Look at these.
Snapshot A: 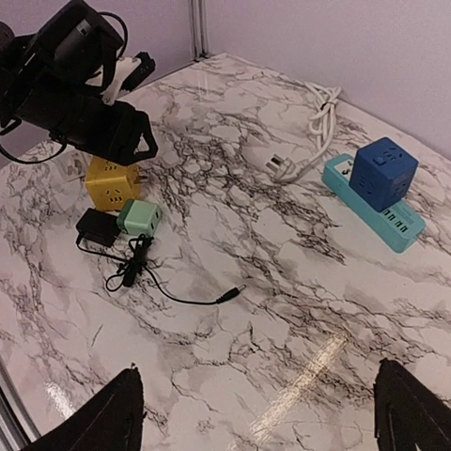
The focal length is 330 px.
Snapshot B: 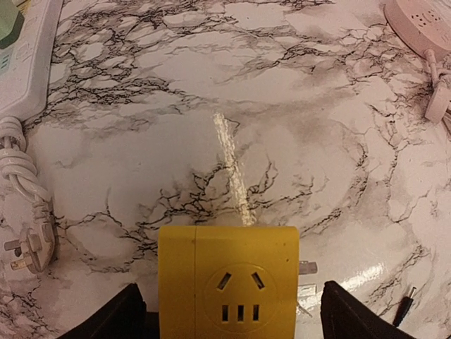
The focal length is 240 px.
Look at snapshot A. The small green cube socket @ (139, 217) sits 32.1 cm from the gripper's fingertips.
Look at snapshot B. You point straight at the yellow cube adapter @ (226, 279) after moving 0.2 cm to the left and 1.2 cm up.
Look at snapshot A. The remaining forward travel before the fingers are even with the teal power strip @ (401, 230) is 26.5 cm.
